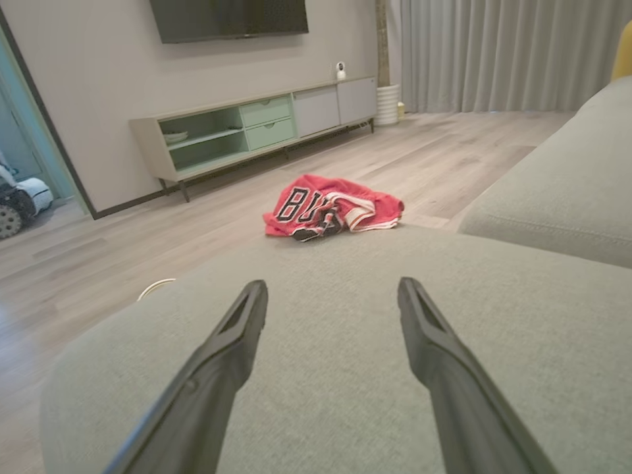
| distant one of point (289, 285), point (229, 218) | point (229, 218) |
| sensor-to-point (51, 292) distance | 126 centimetres |
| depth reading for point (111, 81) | 195 centimetres |
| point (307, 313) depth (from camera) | 32 centimetres |
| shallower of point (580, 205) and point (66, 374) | point (66, 374) |
